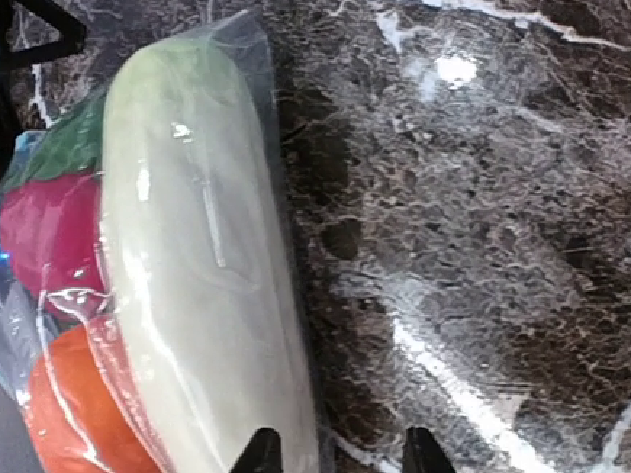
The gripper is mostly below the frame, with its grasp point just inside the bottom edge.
> For the fingers to point straight at the red fruit seen at (x=47, y=222), how much horizontal and vertical travel is needed? Use cm. Reply in plain English.
In the plane normal to the approach direction, the tool must move to align with the red fruit seen at (x=47, y=222) by 11.8cm left and 0.3cm up.
> How far forward of the tool tip is the red fruit seen at (x=47, y=222), along the tool axis? Use cm. Reply in plain English.
Along where the gripper points, the separation between its tips and the red fruit seen at (x=47, y=222) is 9.1cm.
